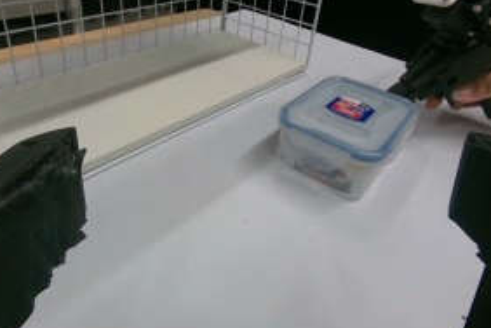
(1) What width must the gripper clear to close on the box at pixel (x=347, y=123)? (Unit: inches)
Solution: About 3.7 in across.
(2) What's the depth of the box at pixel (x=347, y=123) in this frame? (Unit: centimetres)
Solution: 30.5 cm.
